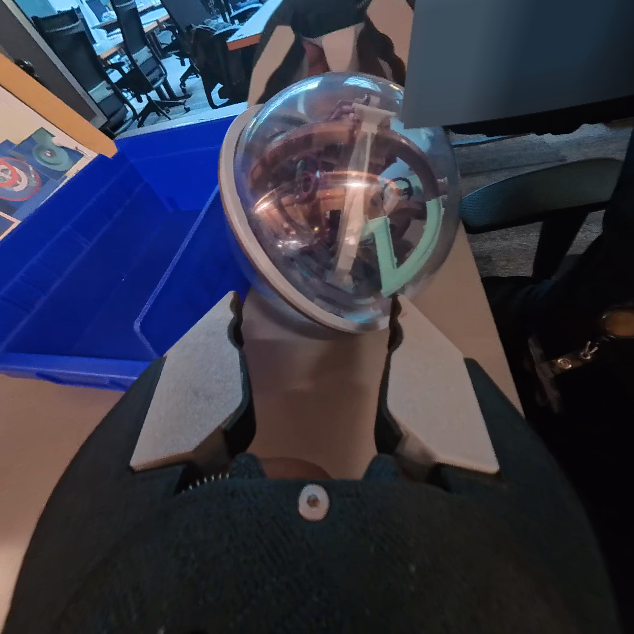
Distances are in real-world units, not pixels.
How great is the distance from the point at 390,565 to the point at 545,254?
0.597 metres

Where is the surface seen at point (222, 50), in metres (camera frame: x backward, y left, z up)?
(-1.531, 0.543, 1.537)

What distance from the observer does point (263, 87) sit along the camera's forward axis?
207 mm

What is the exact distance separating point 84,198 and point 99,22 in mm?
6426

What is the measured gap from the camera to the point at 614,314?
8.81 inches

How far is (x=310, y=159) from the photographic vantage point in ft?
0.407

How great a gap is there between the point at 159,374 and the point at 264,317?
0.594ft

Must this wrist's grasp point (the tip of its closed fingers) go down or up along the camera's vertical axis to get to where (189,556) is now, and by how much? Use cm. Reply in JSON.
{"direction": "down", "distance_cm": 5.4}

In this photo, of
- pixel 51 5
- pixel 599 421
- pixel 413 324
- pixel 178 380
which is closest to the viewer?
pixel 178 380

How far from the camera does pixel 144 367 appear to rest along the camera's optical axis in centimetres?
19.4

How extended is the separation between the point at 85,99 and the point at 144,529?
42.48 inches

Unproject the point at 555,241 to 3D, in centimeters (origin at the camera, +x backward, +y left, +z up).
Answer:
(-43.8, -39.3, 12.4)

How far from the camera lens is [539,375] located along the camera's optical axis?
0.293 metres

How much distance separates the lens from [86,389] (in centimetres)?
25.9

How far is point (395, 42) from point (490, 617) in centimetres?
26.5

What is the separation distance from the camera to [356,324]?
128mm

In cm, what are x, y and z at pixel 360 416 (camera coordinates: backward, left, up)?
(-19.2, -3.1, -7.2)

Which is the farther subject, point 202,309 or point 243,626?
point 202,309

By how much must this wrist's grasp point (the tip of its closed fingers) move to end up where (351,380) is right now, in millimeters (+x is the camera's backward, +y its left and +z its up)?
(-56, -27, -65)

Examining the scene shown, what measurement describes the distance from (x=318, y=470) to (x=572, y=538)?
151 mm

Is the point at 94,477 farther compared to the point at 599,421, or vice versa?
the point at 599,421

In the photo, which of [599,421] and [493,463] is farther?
[599,421]

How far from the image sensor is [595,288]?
0.248m

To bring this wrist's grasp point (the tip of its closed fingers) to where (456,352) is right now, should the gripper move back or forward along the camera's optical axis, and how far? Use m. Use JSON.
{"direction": "back", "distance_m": 0.061}

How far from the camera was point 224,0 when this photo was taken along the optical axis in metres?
4.238

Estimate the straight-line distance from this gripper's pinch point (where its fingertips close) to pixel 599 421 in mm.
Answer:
282

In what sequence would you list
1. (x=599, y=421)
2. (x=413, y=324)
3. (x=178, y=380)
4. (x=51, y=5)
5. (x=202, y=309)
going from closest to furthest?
(x=178, y=380), (x=413, y=324), (x=202, y=309), (x=599, y=421), (x=51, y=5)
